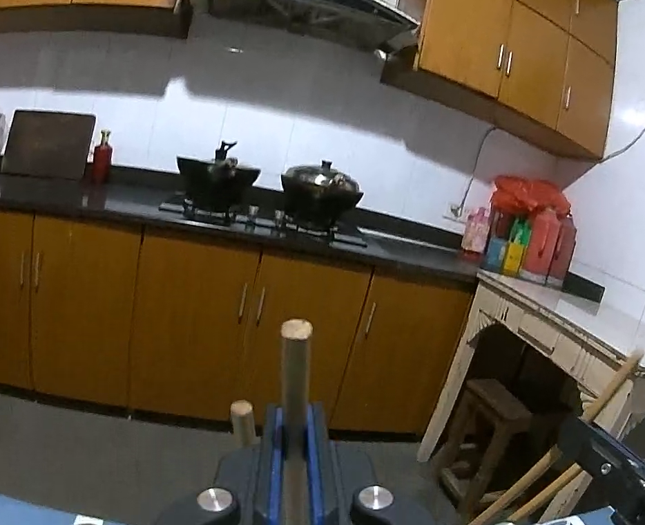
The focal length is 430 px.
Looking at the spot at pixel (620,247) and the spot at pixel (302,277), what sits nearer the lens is the spot at pixel (302,277).
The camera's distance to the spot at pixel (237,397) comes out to 1.45 m.
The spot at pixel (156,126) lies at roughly 1.68 m from the camera.
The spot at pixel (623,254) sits 1.62 m from the camera.
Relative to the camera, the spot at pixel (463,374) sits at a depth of 1.49 m.
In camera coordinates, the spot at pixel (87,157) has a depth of 1.59 m.
